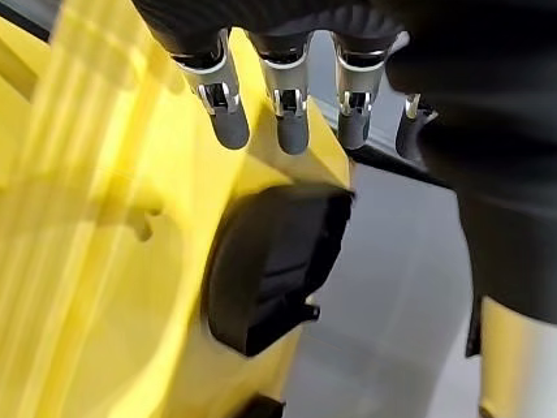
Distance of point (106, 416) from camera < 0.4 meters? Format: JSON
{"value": true}
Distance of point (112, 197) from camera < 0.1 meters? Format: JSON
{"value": false}
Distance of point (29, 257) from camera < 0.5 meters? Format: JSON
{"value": true}
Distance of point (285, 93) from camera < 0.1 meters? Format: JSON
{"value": false}
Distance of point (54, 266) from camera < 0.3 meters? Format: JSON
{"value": true}
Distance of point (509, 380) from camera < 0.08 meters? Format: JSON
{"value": true}
